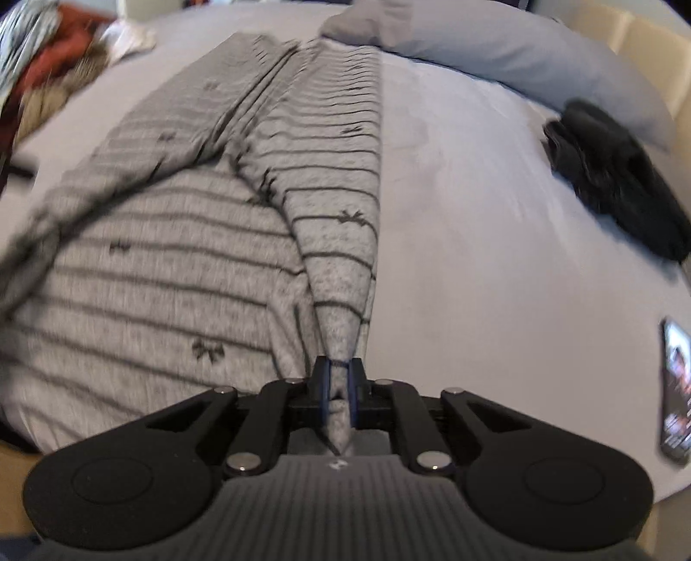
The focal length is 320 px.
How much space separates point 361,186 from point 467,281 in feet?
0.331

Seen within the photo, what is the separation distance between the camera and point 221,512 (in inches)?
1.69

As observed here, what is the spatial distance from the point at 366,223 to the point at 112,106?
0.429 m

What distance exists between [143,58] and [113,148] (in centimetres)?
46.6

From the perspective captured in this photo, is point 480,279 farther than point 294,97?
No

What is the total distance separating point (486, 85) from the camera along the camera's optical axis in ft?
1.747

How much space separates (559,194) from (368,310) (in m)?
0.310

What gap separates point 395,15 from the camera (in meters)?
0.532

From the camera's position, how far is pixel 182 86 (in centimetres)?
30.4

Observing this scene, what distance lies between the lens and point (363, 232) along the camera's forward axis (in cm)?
19.4

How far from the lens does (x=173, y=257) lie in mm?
192

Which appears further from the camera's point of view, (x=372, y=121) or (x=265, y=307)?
(x=372, y=121)

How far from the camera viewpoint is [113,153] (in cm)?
22.0

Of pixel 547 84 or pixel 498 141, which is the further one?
pixel 547 84

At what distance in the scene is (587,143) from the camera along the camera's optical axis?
0.289 meters

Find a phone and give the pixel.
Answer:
[676,395]

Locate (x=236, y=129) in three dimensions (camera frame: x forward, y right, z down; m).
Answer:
(0.250, -0.093, -0.143)

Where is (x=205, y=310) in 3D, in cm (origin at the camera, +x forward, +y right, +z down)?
(17.6, -7.9, 1.1)
